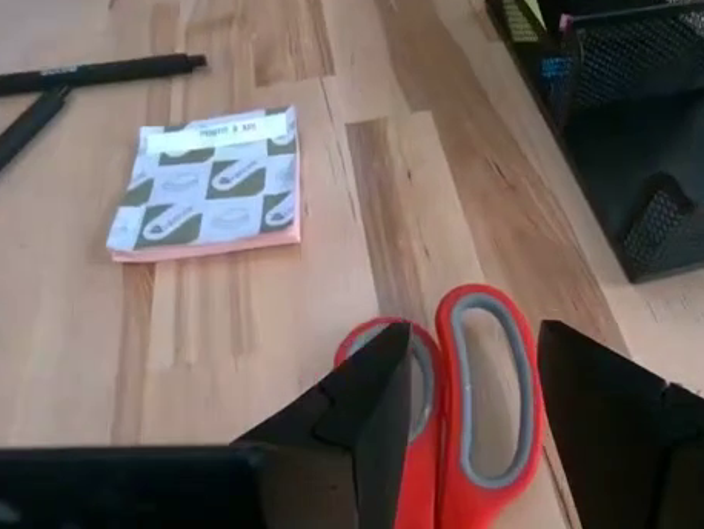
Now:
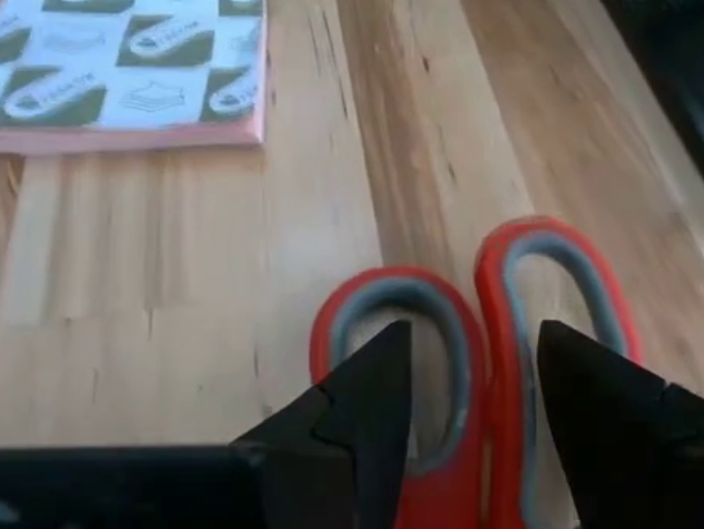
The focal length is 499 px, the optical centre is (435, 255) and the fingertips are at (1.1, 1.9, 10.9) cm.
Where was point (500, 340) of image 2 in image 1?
[451, 363]
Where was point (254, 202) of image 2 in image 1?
[295, 280]
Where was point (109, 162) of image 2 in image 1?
[204, 260]
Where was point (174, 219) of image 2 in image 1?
[246, 295]
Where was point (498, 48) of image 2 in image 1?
[461, 156]
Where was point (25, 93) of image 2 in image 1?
[154, 223]
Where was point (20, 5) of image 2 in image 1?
[146, 163]
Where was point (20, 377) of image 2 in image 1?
[164, 402]
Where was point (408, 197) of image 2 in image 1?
[396, 270]
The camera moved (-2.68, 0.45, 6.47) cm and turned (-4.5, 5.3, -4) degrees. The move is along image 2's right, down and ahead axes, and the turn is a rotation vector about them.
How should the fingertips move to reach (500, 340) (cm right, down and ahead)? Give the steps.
In image 1: (451, 363)
Lens distortion: small
Without the rotation = (451, 363) rotated by (4.5, -5.3, 4) degrees = (399, 322)
Parallax in x = 399 - 500 = -101 px
Pixels from centre = 399 - 435 = -36 px
Depth = (focal length * move right - pixels from centre * move ahead) / parallax = (499 * (-2.68) - (-36) * 6.47) / (-101) = (-1337.32 - (-232.92)) / (-101) = -1104.4 / (-101) = 10.9 cm
Right of the camera = (x - centre x) * depth / focal length = (500 - 435) * 10.9 / 499 = 1.4 cm
Down from the camera = (y - centre y) * depth / focal length = (340 - 255) * 10.9 / 499 = 1.9 cm
Offset = (right, down, depth) - fingertips = (1.4, 1.9, 10.9) - (1.1, 1.9, 10.9) = (0.3, 0.0, 0.0) cm
Would closing now pinch that exact spot? yes
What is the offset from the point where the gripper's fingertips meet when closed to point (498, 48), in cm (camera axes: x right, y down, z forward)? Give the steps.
In image 1: (461, 156)
Lens distortion: small
Without the rotation = (461, 156) rotated by (4.5, -5.3, 4) degrees = (423, 115)
Parallax in x = 423 - 498 = -75 px
Pixels from centre = 423 - 435 = -12 px
Depth = (focal length * move right - pixels from centre * move ahead) / parallax = (499 * (-2.68) - (-12) * 6.47) / (-75) = (-1337.32 - (-77.64)) / (-75) = -1259.68 / (-75) = 16.8 cm
Right of the camera = (x - centre x) * depth / focal length = (498 - 435) * 16.8 / 499 = 2.1 cm
Down from the camera = (y - centre y) * depth / focal length = (48 - 255) * 16.8 / 499 = -7.0 cm
Offset = (right, down, depth) - fingertips = (2.1, -7.0, 16.8) - (1.1, 1.9, 10.9) = (1.0, -8.9, 5.9) cm
Would closing now pinch that exact spot? no
